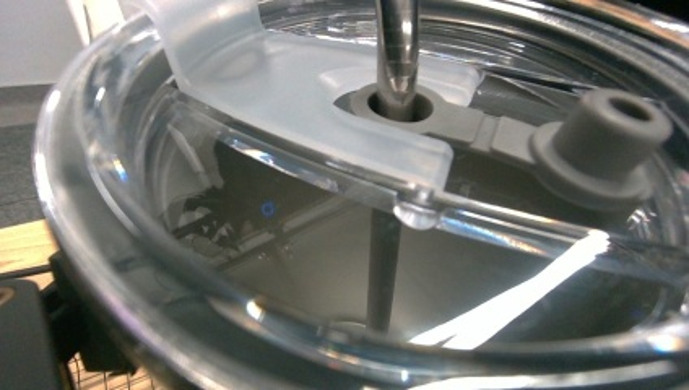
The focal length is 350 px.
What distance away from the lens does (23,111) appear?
1.256m

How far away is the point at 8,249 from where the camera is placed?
0.282 meters

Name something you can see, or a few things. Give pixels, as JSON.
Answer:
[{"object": "clear lid", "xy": [246, 106]}, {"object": "grey stopper", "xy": [606, 134]}, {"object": "metal straw", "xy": [398, 39]}]

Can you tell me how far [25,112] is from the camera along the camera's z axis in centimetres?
125.3

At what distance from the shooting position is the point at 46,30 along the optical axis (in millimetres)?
1214
